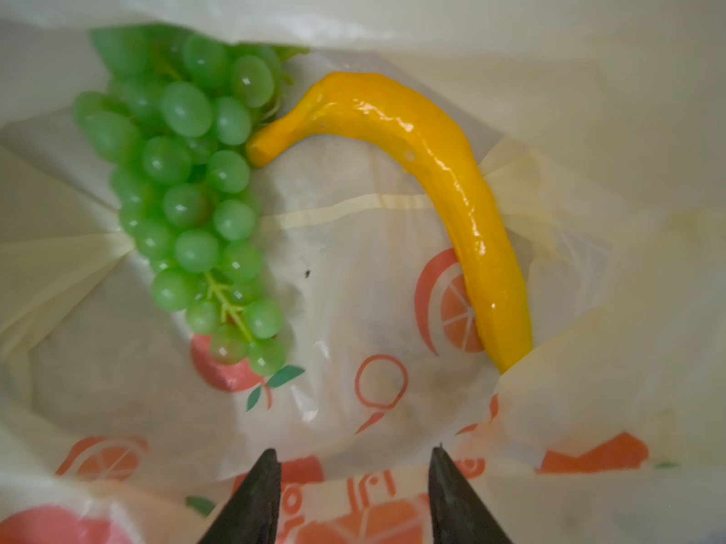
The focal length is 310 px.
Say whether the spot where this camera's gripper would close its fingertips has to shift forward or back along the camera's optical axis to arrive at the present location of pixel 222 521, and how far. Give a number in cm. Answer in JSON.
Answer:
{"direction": "back", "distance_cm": 2.8}

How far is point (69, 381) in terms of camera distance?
14.3cm

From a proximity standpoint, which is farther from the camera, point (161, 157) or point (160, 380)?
point (160, 380)

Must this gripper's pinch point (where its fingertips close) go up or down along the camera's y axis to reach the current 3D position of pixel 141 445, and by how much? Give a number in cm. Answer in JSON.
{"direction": "down", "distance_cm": 2.4}

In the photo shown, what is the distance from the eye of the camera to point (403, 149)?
0.548 ft

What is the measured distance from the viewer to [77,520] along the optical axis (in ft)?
0.327

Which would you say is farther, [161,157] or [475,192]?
[475,192]

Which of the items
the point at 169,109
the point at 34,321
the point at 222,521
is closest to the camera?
the point at 222,521

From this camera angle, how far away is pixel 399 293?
18.1cm

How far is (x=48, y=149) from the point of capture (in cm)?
15.7

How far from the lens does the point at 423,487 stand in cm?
12.1

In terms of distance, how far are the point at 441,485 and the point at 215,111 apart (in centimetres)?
15.1

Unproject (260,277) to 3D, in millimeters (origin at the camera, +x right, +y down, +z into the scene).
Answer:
(-57, 3, 166)

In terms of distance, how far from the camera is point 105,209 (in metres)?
0.157

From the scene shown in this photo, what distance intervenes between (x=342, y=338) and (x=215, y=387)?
0.071 m

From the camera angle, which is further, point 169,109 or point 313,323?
point 313,323

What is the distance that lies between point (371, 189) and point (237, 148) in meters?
0.075

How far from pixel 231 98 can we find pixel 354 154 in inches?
2.87

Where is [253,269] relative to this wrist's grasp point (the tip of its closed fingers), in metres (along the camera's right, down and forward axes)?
(-0.049, -0.057, 0.056)

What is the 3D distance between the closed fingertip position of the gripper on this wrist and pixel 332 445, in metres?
0.079

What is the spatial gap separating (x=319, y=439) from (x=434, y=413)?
2.62 inches

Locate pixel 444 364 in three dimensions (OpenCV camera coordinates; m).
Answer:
(0.048, 0.052, 0.180)

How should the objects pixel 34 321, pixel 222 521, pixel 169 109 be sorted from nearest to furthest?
pixel 222 521
pixel 169 109
pixel 34 321

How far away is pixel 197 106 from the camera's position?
0.123 meters

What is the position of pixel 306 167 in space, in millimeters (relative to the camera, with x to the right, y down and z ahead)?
(-33, -55, 179)

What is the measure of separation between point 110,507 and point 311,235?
0.137 m

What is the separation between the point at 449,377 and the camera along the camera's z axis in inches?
7.07
